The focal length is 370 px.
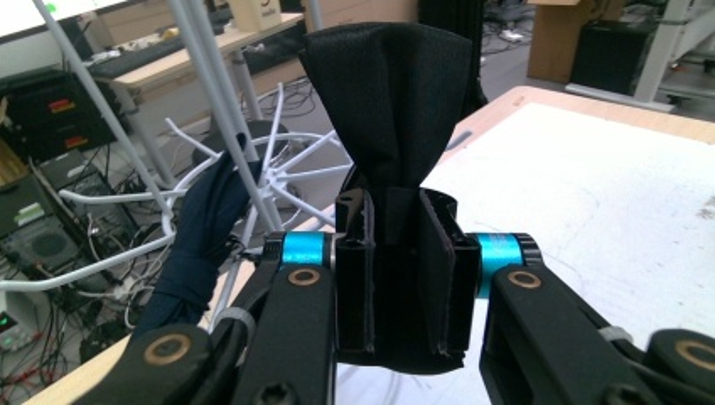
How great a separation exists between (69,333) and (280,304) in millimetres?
1552

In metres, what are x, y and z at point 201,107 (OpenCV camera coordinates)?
(-0.748, -0.456, 1.745)

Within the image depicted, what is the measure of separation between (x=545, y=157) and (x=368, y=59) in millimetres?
513

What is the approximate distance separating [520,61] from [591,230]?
7.939 feet

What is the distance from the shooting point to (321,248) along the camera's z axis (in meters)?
0.084

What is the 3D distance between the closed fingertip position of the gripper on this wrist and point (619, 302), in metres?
0.328

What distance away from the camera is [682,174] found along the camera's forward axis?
0.454 meters

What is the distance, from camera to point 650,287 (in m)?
0.339

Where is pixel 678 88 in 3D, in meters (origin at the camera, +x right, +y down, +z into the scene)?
(1.600, -0.568, 1.812)

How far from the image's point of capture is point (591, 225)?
409 mm

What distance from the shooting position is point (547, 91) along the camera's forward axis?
710 mm

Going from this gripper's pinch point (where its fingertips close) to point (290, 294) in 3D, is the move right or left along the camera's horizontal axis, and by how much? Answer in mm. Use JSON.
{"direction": "left", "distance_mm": 21}

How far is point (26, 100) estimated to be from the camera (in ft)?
6.455

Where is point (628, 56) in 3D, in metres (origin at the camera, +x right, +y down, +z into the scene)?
(1.311, -0.708, 1.760)

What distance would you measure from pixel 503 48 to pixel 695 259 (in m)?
2.721

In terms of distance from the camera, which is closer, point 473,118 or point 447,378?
point 447,378

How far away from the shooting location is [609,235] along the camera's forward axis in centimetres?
39.4

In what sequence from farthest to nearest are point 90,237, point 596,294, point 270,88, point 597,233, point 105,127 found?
1. point 270,88
2. point 105,127
3. point 90,237
4. point 597,233
5. point 596,294

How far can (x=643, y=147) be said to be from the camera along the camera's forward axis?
509mm

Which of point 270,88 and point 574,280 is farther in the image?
point 270,88

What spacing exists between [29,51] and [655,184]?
2955 mm

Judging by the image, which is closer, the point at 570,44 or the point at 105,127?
the point at 570,44

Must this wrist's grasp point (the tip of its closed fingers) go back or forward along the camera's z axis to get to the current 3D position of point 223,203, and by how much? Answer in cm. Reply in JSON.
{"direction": "forward", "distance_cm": 2.5}

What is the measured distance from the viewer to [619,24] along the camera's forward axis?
1798 millimetres

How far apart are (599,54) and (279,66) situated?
2.002 metres

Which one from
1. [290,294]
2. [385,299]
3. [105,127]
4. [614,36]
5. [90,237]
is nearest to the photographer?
[290,294]

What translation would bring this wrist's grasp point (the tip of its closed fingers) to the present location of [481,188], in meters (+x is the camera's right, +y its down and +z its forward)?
(0.154, -0.026, 0.372)
